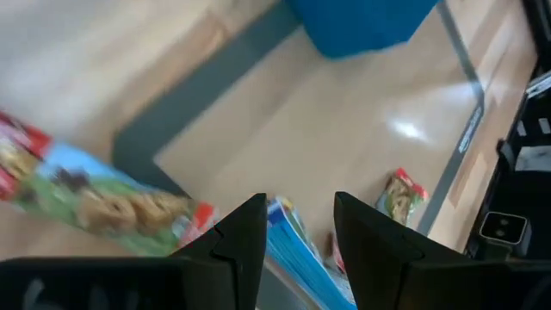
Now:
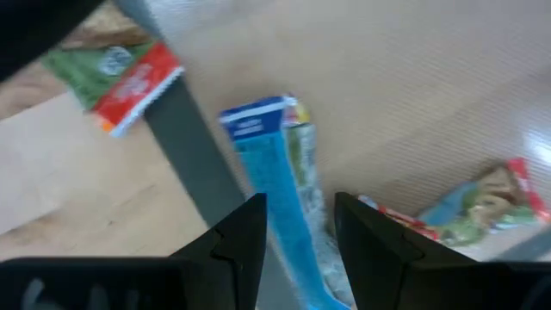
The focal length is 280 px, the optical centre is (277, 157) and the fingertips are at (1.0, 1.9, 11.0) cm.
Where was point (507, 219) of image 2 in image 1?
[411, 206]
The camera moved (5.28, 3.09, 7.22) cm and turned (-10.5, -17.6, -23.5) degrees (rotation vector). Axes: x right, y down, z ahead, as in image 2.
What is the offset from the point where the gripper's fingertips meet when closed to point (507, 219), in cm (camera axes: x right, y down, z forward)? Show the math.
Same point in image 1: (411, 206)
Lens distortion: small
With the camera's turn undone = (411, 206) rotated by (10.5, 17.6, 23.5) degrees = (500, 237)
Shift in y = 237 - 219 = 18 px
Pixels from centre = 237 - 157 = 80 px
Depth = (focal length * move down - pixels from centre * move ahead) / shift = (280 * 3.09 - 80 * 7.22) / 18 = (865.2 - 577.6) / 18 = 287.6 / 18 = 16.0 cm
Right of the camera ~ 13.4 cm
Down from the camera ~ 3.5 cm
Offset = (right, down, depth) - fingertips = (13.4, 3.5, 16.0) - (1.0, 1.9, 11.0) = (12.4, 1.6, 5.0) cm
Would closing now pinch that exact spot? no
